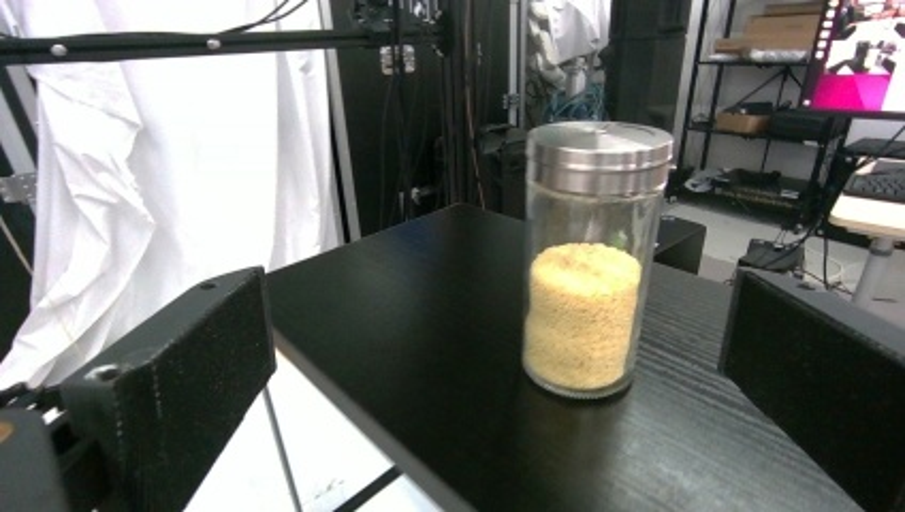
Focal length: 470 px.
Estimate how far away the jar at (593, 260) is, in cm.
17.0
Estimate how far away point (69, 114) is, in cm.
125.8
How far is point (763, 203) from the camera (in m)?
2.518
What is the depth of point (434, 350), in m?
0.219
